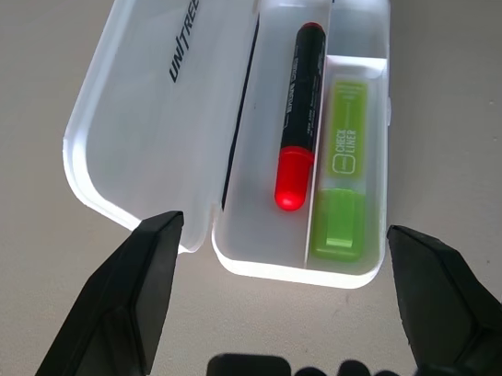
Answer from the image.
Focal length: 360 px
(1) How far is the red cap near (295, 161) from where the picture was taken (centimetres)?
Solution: 18.9 cm
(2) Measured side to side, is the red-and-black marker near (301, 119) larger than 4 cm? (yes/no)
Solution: no
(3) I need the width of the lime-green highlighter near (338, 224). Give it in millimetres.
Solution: 25 mm
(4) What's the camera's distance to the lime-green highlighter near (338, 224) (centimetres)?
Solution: 17.9 cm
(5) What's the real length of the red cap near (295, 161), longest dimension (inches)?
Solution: 1.3 in
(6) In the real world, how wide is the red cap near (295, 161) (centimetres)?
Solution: 1.6 cm
